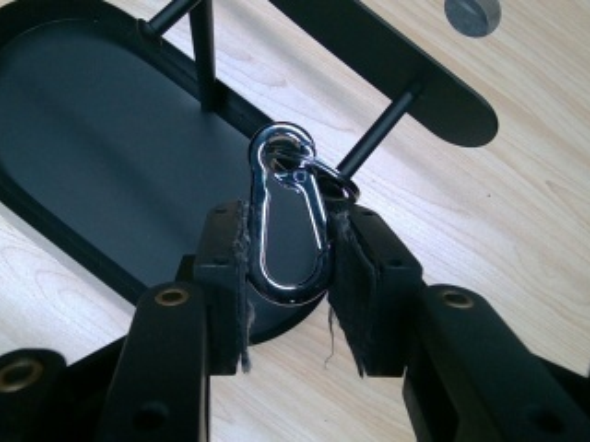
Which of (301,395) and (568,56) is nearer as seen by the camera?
(301,395)

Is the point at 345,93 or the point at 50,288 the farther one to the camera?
the point at 345,93

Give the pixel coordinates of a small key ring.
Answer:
(336, 181)

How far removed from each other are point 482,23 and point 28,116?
14.47 inches

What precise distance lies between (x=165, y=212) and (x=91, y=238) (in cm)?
5.5

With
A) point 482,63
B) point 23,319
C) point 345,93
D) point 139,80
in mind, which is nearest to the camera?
point 23,319

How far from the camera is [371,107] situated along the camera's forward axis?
324 mm

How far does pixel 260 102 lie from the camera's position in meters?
0.31

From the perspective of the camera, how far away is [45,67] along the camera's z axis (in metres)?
0.28

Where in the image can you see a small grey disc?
(472, 15)

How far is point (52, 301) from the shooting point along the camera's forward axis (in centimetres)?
26.7

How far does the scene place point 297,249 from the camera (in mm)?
300

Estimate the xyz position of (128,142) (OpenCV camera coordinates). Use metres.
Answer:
(-0.124, -0.058, 0.287)

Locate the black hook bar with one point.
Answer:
[382,63]

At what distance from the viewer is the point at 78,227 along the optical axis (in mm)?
274

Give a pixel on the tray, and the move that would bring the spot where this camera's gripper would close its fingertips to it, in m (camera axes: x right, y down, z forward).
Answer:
(52, 102), offset (-0.178, -0.095, 0.167)

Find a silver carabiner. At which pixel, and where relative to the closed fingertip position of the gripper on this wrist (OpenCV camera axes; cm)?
(288, 264), offset (-0.4, 2.6, 18.5)

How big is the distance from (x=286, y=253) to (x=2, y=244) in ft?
0.67

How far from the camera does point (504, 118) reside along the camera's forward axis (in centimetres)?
34.5

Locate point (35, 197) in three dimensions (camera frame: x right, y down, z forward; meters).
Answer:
(-0.186, -0.017, 0.271)

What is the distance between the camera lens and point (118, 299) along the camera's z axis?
0.901 feet

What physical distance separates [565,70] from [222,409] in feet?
1.28
